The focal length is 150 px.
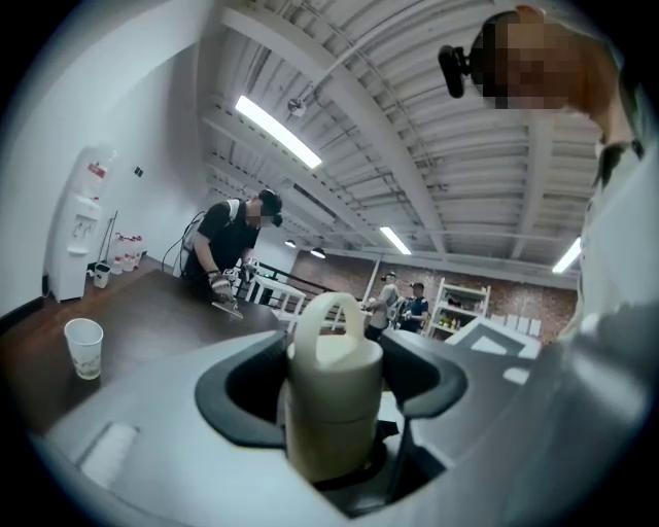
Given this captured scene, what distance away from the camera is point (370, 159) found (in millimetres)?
1936

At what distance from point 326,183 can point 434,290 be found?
11.236 ft

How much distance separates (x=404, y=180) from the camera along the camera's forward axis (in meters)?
1.670

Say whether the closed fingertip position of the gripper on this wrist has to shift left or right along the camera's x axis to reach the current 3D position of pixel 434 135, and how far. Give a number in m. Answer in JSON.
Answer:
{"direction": "right", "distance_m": 1.091}

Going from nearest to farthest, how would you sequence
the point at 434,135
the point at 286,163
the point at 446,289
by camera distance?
the point at 434,135 < the point at 286,163 < the point at 446,289

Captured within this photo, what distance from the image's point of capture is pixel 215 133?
2.111m

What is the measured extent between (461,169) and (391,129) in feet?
3.275

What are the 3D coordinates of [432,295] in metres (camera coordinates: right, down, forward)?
(2.416, 0.878, 3.253)

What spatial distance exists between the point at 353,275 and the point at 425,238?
8.234 feet

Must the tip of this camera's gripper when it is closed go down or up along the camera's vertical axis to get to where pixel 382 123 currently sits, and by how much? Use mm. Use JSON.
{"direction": "up", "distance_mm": 1418}

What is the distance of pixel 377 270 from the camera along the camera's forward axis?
14.955 ft

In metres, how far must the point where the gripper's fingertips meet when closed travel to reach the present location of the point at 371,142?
1.787

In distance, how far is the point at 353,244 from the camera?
4.981 metres

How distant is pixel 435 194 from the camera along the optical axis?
2018mm

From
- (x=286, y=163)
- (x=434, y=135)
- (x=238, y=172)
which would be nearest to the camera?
(x=434, y=135)

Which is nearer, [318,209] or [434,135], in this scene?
[434,135]

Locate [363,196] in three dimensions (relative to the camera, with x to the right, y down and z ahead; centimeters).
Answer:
(63.8, -123.2, 286.8)

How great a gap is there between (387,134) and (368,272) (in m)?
3.881

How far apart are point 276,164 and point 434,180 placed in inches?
98.04

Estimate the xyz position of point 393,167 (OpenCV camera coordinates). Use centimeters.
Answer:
(70.7, -104.0, 153.5)

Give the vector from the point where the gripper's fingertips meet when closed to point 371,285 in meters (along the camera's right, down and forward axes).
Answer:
(1.178, 0.737, 4.376)

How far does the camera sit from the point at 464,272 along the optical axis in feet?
9.488

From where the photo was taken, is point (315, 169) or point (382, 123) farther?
point (315, 169)

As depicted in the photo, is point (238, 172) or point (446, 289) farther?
point (238, 172)

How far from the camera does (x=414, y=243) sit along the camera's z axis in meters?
3.731

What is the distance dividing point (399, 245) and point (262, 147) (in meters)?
3.123

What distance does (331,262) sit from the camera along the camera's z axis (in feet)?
19.319
